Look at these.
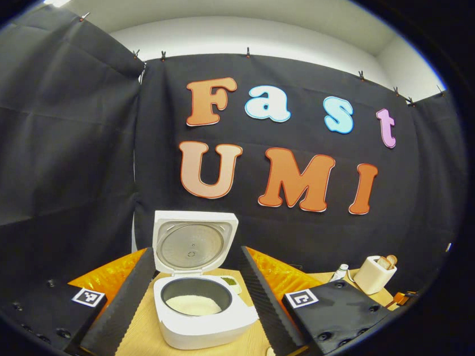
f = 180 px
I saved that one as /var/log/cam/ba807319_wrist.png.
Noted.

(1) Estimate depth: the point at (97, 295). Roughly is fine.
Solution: In this image, the depth of the point at (97, 295) is roughly 0.05 metres.
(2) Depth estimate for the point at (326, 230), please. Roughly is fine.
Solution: The depth of the point at (326, 230) is 0.83 metres.
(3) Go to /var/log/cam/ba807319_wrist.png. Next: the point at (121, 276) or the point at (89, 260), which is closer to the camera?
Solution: Of the point at (121, 276) and the point at (89, 260), the lower depth value goes to the point at (121, 276).
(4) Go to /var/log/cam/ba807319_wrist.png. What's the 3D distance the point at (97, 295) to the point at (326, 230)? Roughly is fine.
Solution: The actual distance between the point at (97, 295) and the point at (326, 230) is close to 0.98 metres.
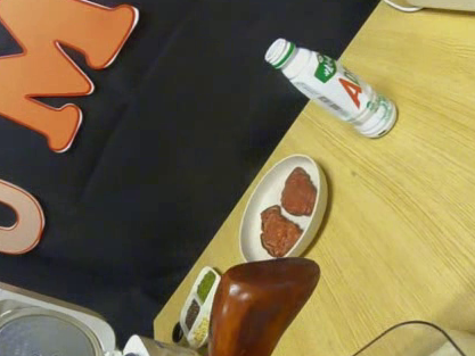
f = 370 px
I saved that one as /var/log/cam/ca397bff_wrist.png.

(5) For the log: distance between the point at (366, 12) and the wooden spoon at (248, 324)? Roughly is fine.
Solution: The wooden spoon at (248, 324) lies at a distance from the point at (366, 12) of about 0.82 metres.
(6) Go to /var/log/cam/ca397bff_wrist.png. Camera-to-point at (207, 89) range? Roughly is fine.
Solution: In camera coordinates, the point at (207, 89) has a depth of 0.73 metres.
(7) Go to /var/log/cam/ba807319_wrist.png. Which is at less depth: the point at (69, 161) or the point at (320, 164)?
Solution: Comparing the point at (69, 161) and the point at (320, 164), the smaller distance from the camera belongs to the point at (69, 161).
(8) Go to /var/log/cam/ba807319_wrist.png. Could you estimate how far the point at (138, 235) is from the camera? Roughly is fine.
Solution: The point at (138, 235) appears at a camera distance of 0.88 metres.
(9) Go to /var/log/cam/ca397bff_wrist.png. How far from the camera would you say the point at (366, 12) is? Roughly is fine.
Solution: From the lens, the point at (366, 12) is about 0.70 metres away.
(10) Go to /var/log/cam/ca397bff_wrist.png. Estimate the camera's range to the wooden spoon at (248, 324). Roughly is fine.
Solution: The distance between the lens and the wooden spoon at (248, 324) is 0.09 metres.
